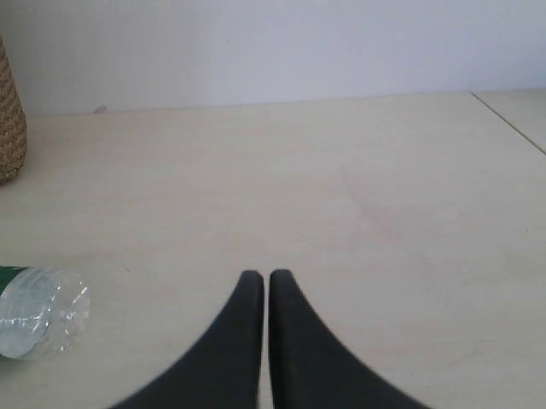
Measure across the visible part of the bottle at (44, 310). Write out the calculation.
Actual size: about 6.6 cm
Endpoints: (44, 268), (44, 354)
Apparent size = 354 - 268 = 86 px
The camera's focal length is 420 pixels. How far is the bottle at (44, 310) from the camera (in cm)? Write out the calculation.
Depth = focal length * actual size / apparent size = 420 * 6.6 / 86 = 32.2 cm
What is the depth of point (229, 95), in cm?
65.8
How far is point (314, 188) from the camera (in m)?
0.47
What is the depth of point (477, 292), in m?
0.34
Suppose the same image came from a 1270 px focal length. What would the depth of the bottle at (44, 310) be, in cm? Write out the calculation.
Depth = focal length * actual size / apparent size = 1270 * 6.6 / 86 = 97.5 cm
